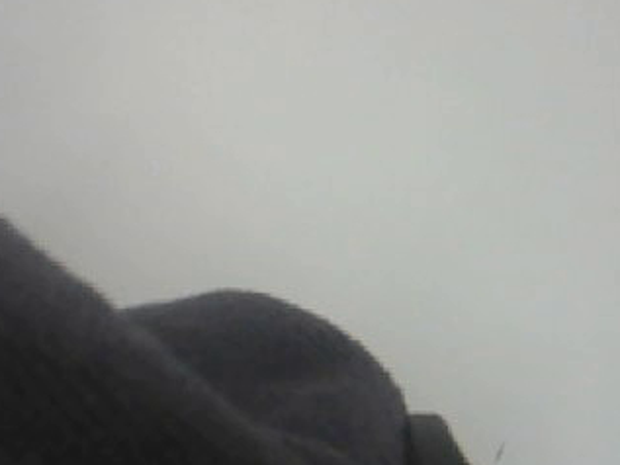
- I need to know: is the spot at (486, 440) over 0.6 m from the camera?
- No.
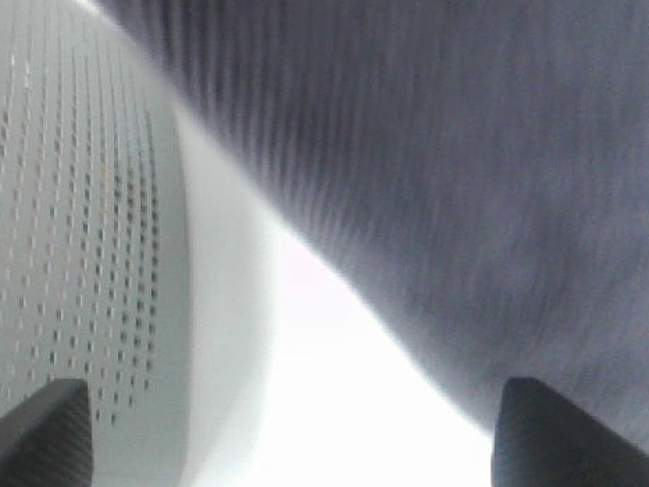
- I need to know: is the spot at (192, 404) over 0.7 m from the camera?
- No.
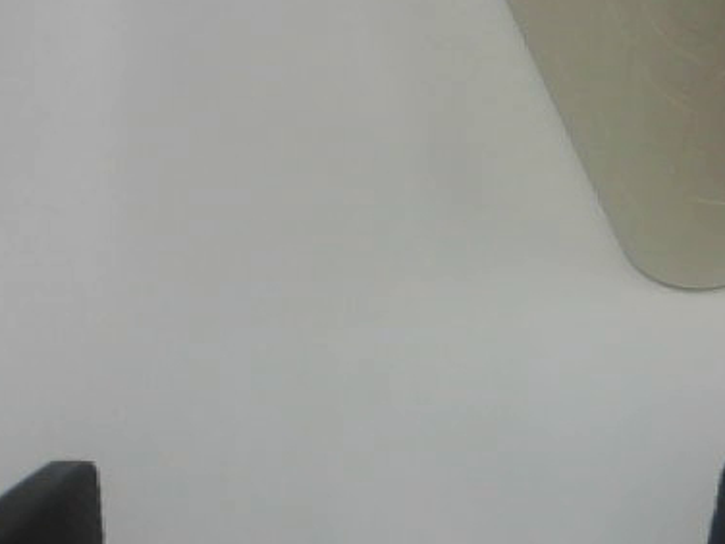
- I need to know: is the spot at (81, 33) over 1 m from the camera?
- No.
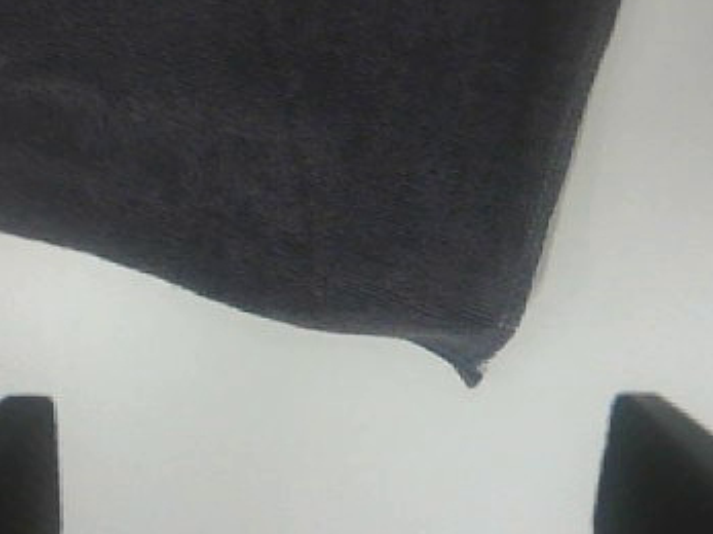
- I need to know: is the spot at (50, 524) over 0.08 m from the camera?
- Yes.
